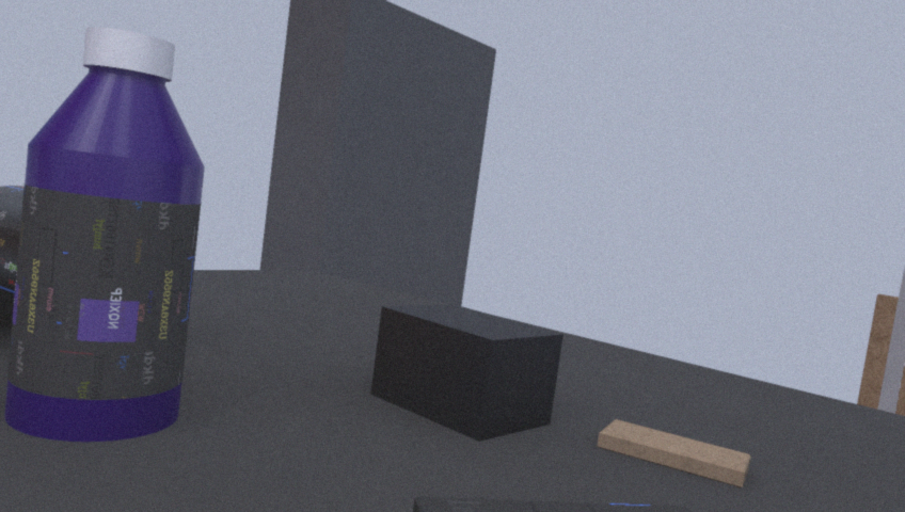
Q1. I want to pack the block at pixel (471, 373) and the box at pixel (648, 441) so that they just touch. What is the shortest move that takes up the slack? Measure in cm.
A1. 3

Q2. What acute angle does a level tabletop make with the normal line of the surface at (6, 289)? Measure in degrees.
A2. 11

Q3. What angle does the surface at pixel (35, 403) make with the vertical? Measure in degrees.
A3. 0

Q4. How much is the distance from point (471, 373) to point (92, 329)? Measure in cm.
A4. 15

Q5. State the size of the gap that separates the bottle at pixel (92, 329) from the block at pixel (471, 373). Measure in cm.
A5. 9

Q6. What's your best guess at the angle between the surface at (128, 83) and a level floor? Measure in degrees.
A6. 59

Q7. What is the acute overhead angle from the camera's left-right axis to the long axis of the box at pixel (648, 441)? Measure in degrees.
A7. 28

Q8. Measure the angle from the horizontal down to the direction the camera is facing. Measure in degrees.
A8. 5

